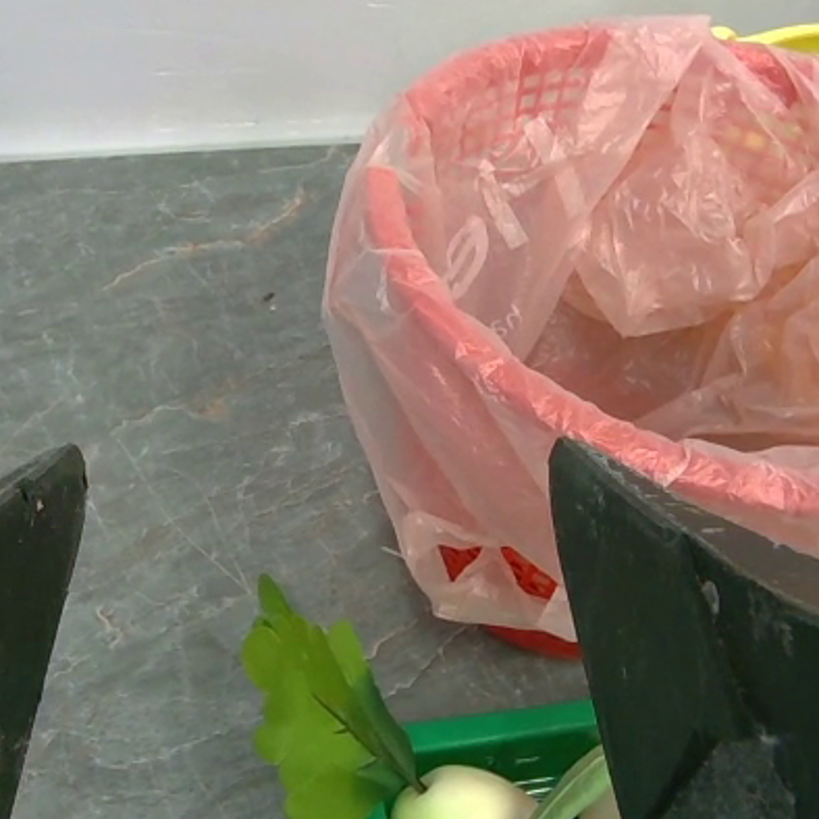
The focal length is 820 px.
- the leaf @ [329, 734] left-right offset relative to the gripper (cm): right by 0.3
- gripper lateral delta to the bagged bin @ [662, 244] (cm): right by 15.4
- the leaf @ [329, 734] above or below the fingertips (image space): below
